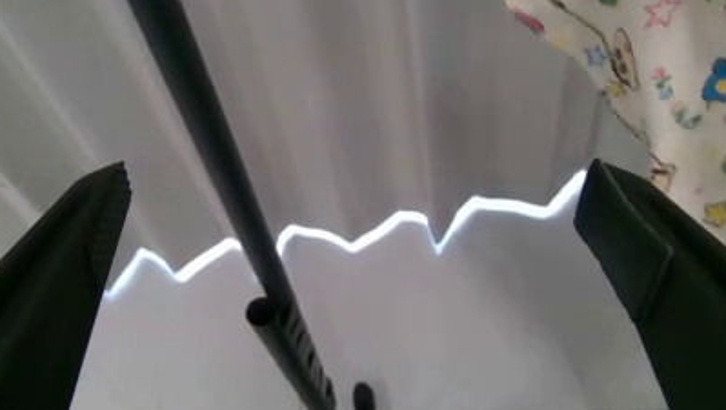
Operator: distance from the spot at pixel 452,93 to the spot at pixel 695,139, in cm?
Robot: 58.8
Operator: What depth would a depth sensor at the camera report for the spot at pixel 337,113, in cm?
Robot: 105.8
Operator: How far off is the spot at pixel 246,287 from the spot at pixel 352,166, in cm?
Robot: 34.3
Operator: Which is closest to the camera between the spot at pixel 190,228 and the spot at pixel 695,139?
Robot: spot at pixel 695,139
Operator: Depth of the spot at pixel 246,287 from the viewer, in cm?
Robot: 124.7
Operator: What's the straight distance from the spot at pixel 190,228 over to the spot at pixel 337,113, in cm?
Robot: 43.4
